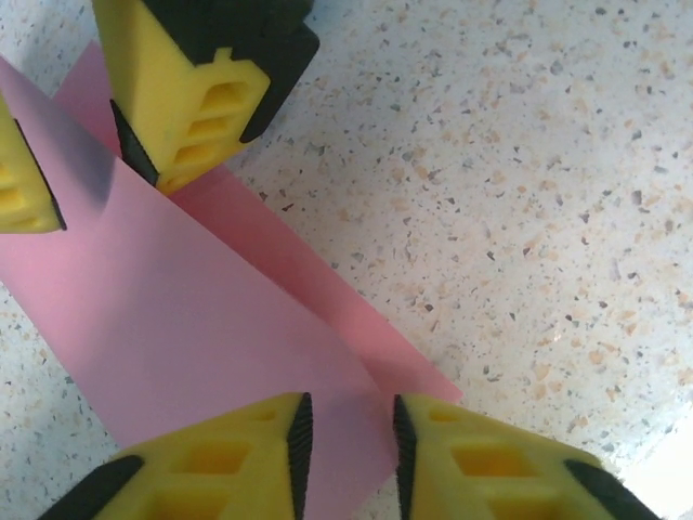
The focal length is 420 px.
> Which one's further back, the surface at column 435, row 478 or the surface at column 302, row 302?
The surface at column 302, row 302, I'd say.
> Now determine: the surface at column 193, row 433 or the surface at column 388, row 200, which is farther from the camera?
It's the surface at column 388, row 200.
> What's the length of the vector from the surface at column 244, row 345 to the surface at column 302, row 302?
Looks like 2.2 centimetres.
